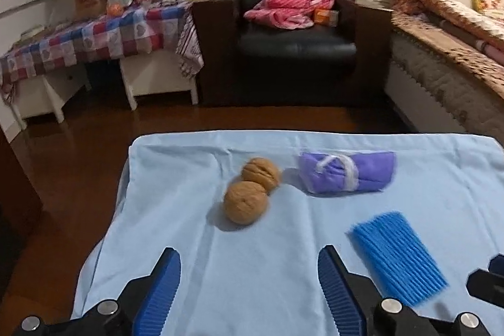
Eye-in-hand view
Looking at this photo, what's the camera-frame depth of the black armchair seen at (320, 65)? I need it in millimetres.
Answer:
1201 millimetres
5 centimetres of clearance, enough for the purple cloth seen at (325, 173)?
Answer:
yes
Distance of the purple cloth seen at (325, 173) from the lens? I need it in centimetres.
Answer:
26 centimetres
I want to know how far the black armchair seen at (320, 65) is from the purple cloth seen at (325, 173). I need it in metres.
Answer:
1.11 metres
